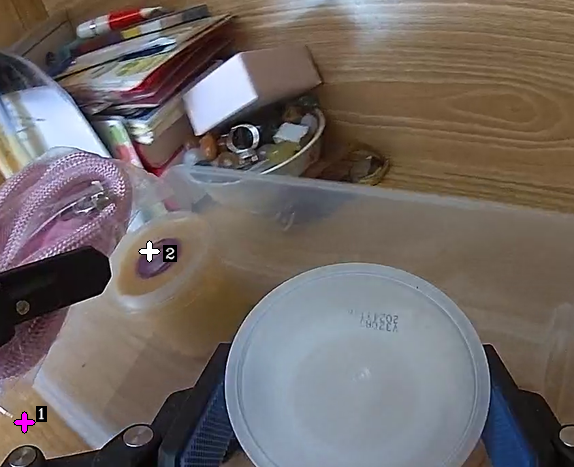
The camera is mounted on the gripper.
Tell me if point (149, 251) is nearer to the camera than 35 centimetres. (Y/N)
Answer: Y.
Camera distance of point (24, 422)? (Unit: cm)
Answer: It's 24.9 centimetres away.
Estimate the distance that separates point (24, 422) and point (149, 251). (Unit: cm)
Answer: My estimate is 17.9 centimetres.
